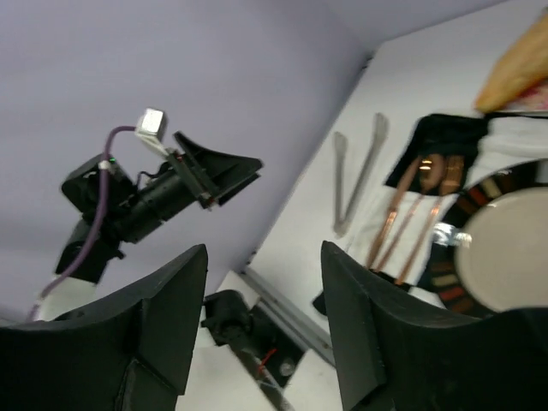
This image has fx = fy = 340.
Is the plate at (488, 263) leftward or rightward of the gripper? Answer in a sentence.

Aligning the TCP with the plate at (488, 263) requires a shift to the right.

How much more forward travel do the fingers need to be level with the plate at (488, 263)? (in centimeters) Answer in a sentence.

Depth-wise, along the approach, the plate at (488, 263) lies in front of the fingers by 12.2 cm.

